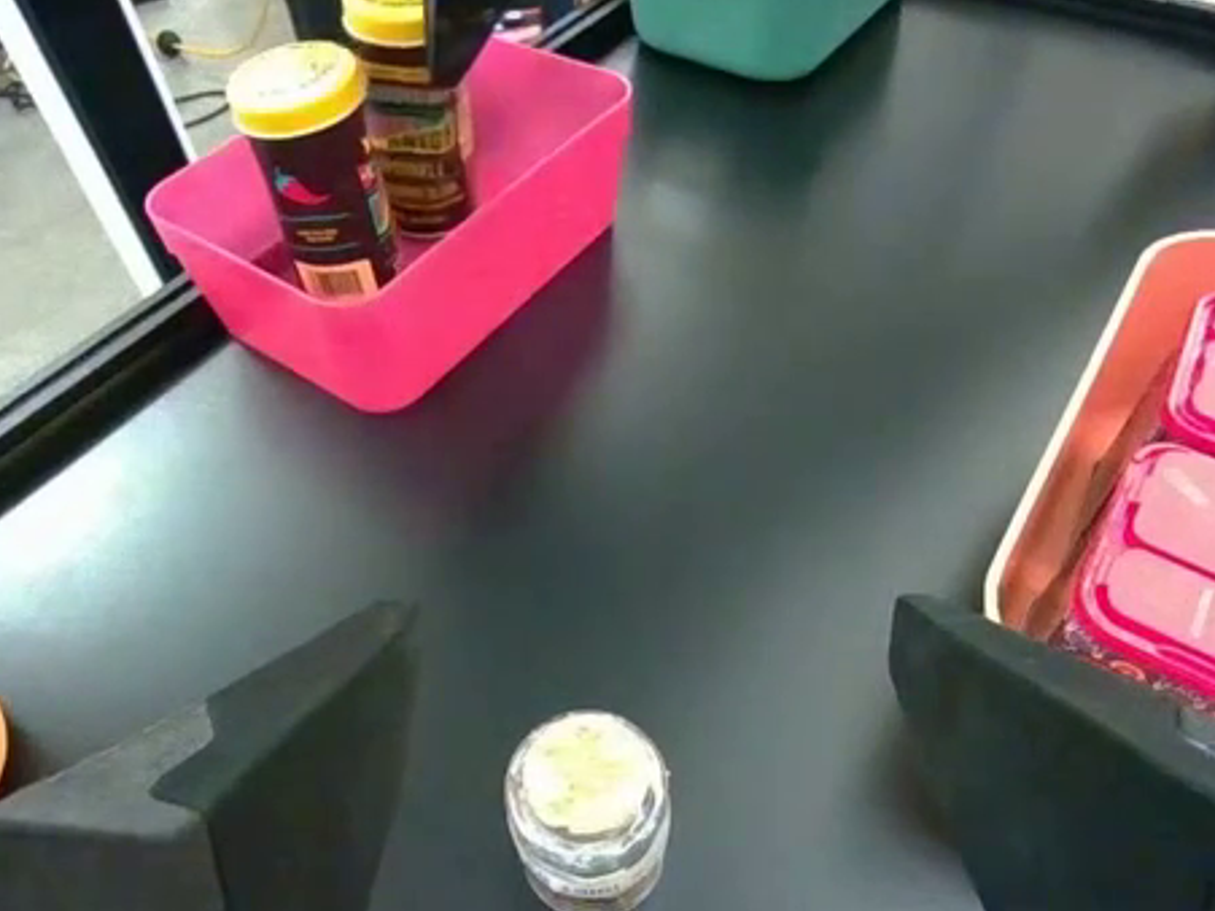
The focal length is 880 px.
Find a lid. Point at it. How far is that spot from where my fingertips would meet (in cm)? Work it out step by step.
Where the fingertips would meet: at (662, 630), depth ≈ 11.0 cm
Lid: at (294, 90), depth ≈ 31.0 cm
Forward = object depth − fingertip depth = 31.0 − 11.0 = 20.0 cm
Right of the fingertips ≈ -11.2 cm
Down from the fingertips ≈ -15.7 cm
Straight-line distance = √(forward² + right² + down²) = √(20.0² + (-11.2)² + (-15.7)²) = 27.8 cm
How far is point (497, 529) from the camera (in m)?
0.322
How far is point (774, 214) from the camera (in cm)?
43.2
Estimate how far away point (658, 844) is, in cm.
22.1
